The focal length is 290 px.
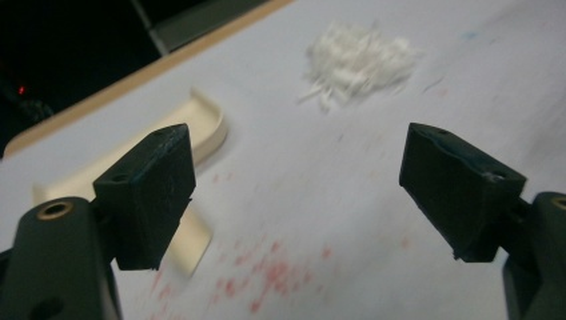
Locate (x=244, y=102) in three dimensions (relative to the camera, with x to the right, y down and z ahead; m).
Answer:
(-0.040, -0.061, 0.301)

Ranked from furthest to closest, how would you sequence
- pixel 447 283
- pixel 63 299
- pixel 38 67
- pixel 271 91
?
pixel 38 67 → pixel 271 91 → pixel 447 283 → pixel 63 299

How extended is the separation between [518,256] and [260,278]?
13.4cm

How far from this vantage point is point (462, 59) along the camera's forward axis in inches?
10.37

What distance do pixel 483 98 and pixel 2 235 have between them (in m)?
0.42

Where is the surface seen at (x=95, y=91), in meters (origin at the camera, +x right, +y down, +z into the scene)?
(-1.078, -0.397, 1.651)

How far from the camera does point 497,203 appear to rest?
0.07 metres

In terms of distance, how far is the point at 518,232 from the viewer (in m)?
0.07

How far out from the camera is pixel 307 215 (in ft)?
0.63

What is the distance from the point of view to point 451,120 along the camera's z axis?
0.22 metres

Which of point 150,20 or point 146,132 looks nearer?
point 146,132

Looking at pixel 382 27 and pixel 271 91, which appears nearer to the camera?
pixel 271 91

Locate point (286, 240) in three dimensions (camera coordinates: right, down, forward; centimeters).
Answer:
(0.2, 5.1, 18.5)

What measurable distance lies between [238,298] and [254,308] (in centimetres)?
1.2

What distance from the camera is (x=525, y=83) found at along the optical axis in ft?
0.74

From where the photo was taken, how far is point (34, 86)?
1.53 m

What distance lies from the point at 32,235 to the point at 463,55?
0.32 m

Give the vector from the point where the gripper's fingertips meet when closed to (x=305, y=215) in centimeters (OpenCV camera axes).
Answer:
(1.0, 4.1, 8.6)

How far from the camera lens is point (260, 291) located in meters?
0.17

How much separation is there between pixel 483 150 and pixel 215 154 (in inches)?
8.09

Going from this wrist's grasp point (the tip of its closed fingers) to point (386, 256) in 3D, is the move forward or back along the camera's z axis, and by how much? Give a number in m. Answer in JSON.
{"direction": "forward", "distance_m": 0.056}

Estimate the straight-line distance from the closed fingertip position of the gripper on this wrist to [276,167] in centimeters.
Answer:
12.2

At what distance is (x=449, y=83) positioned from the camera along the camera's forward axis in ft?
0.81

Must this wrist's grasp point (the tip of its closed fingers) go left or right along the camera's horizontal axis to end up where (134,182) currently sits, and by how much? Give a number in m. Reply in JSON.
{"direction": "left", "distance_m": 0.040}

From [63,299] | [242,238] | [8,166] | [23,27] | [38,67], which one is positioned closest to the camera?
[63,299]

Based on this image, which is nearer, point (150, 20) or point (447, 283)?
point (447, 283)

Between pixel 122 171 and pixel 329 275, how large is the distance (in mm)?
129
